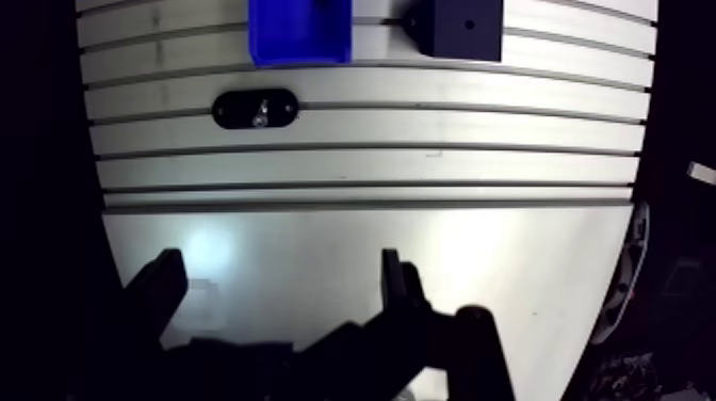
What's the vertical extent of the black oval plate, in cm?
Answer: 1.8 centimetres
